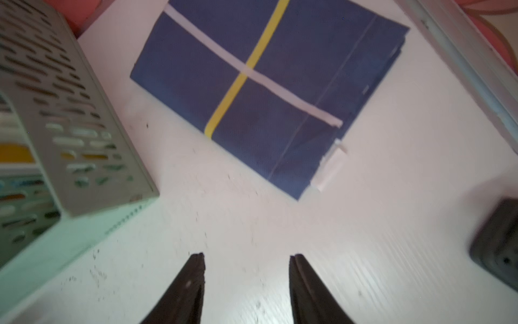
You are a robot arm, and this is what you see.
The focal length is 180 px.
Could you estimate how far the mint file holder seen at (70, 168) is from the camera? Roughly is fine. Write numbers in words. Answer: Fourteen centimetres.
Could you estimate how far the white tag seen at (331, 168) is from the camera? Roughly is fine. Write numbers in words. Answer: Eighteen centimetres.
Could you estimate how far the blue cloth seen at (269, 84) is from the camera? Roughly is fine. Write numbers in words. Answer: Eighteen centimetres.
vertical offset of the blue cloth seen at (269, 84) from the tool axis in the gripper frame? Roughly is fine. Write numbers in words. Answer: Up: seven centimetres.
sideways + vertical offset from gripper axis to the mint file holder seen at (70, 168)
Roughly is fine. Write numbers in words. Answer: Left: fourteen centimetres / up: two centimetres.
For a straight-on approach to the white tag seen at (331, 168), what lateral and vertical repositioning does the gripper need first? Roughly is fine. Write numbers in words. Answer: Right: eight centimetres / up: zero centimetres.
